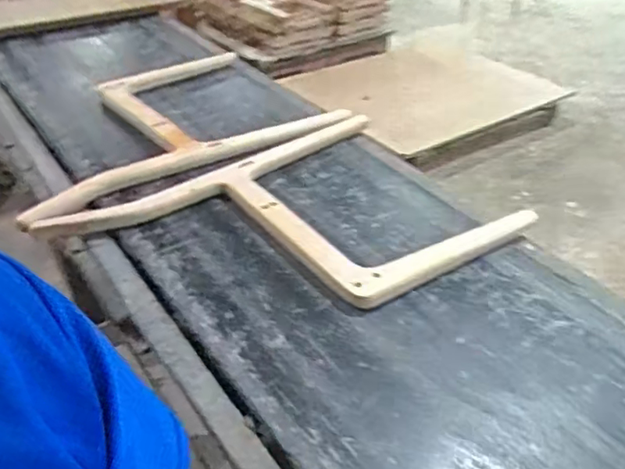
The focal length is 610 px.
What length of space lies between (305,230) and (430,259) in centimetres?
22.2

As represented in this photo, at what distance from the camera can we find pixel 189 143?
1287 millimetres

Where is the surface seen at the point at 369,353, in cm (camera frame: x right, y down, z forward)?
(8.4, 17.5, 90.1)

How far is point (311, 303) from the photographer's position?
97.1 cm

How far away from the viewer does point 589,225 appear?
8.224ft

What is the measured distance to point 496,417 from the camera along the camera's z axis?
817 mm

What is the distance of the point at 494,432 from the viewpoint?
0.80m

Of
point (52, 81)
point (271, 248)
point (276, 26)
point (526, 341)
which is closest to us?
point (526, 341)

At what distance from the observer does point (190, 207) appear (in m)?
1.14

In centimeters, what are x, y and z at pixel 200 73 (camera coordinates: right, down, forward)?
(-28.2, -40.4, 154.6)

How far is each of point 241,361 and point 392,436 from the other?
0.23 meters

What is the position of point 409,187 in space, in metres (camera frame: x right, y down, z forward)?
(0.193, -0.094, 1.221)

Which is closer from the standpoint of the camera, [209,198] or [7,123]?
[209,198]

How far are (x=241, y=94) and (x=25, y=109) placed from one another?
48.7cm

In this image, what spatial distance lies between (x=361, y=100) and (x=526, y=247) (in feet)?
6.13

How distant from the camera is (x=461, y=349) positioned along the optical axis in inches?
36.05

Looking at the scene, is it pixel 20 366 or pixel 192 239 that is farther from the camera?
pixel 192 239

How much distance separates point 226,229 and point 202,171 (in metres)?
0.18

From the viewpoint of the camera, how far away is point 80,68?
1.59 meters

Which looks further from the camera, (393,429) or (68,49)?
(68,49)

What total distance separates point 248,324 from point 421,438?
1.010ft

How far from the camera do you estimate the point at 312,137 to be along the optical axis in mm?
1380

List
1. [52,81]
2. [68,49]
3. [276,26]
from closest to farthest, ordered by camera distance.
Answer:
[52,81] < [68,49] < [276,26]
